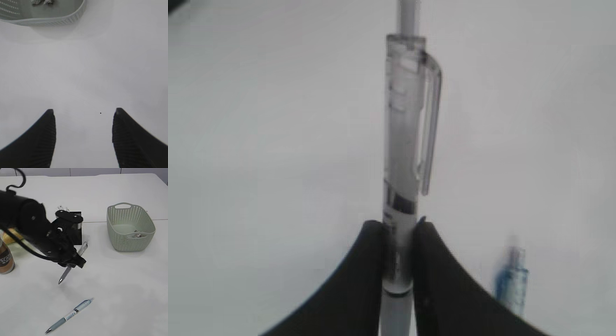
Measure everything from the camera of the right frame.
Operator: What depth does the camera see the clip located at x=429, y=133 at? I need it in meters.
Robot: 0.213
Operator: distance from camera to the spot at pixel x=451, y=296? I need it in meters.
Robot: 0.075
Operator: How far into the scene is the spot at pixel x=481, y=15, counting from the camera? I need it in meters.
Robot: 0.223
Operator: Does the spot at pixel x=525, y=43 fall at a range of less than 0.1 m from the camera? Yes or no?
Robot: no
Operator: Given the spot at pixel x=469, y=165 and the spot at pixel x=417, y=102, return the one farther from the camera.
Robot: spot at pixel x=469, y=165
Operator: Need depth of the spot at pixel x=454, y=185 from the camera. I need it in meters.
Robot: 0.211
